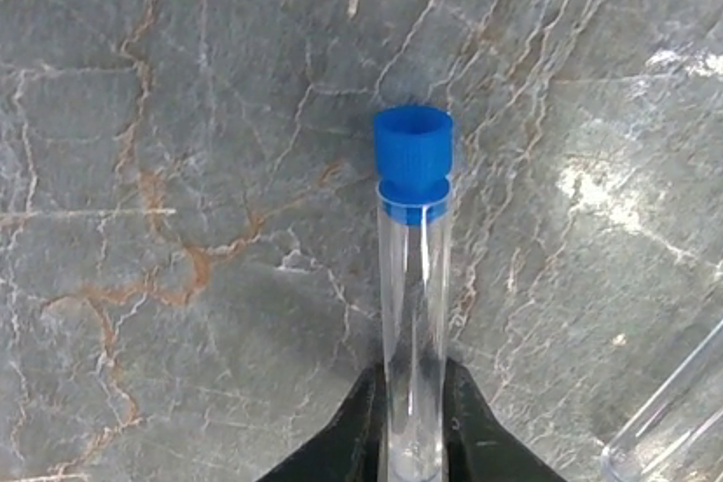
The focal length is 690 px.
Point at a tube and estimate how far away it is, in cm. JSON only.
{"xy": [409, 135], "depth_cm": 10.7}
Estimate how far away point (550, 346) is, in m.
0.144
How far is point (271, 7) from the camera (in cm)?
10.6
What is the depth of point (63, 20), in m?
0.109
